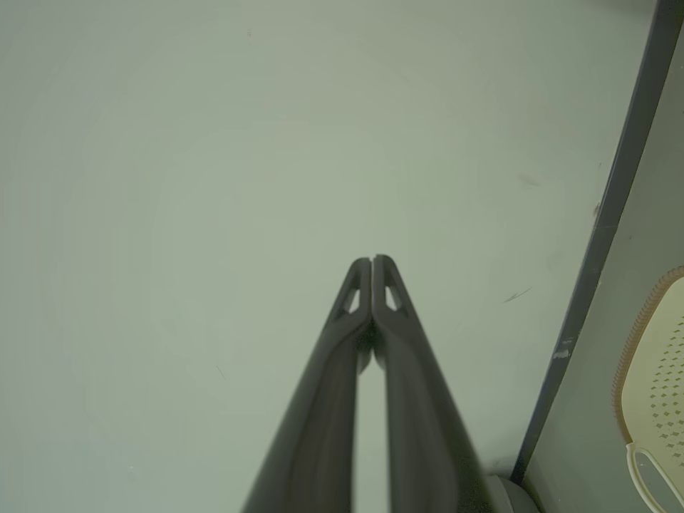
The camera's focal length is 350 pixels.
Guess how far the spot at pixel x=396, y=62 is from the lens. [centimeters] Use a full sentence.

Looking through the camera, the spot at pixel x=396, y=62 is about 44.8 cm away.

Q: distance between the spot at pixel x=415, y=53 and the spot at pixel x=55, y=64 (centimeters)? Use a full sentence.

Going straight from the spot at pixel x=415, y=53 to the spot at pixel x=55, y=64 covers 43.3 cm.

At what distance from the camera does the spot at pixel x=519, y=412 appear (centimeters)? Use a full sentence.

From the viewpoint of this photo, the spot at pixel x=519, y=412 is 92.1 cm away.

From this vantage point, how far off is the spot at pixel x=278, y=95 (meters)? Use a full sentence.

The range from the camera to the spot at pixel x=278, y=95 is 0.467 m.

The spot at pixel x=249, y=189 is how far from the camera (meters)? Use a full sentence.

From the lens, the spot at pixel x=249, y=189 is about 0.522 m away.

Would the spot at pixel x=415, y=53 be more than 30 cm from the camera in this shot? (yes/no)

yes

